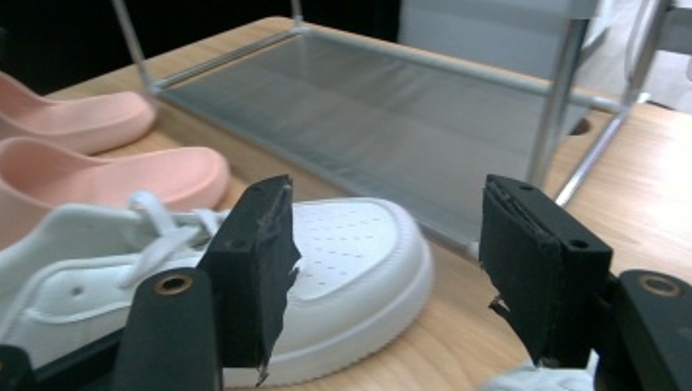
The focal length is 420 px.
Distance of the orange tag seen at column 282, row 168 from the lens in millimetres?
not in view
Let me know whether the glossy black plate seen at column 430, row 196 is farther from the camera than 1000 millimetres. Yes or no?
no glossy black plate in this image
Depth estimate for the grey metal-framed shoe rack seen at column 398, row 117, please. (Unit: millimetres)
around 435 millimetres
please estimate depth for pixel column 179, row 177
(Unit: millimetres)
around 339 millimetres
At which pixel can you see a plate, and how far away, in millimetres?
no plate in this image
